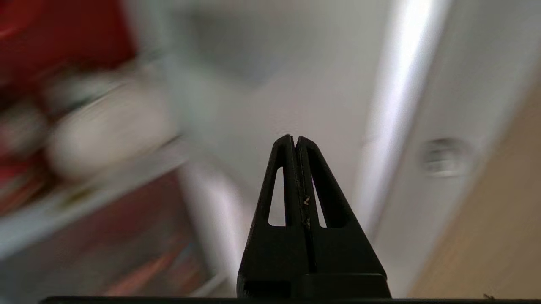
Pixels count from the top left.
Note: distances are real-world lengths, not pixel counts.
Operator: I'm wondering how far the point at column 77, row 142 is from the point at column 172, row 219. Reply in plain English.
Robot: Roughly 37 cm.
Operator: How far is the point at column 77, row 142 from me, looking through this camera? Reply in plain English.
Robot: 64 cm or so.
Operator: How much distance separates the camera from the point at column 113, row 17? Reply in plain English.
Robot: The point at column 113, row 17 sits about 67 cm away.
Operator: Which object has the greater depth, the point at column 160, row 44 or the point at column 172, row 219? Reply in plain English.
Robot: The point at column 172, row 219 is further.
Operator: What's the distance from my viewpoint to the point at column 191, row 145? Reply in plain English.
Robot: Looks like 75 cm.
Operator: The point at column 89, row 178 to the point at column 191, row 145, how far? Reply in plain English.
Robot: Estimated: 26 cm.
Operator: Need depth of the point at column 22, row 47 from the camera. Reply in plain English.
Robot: Roughly 59 cm from the viewpoint.
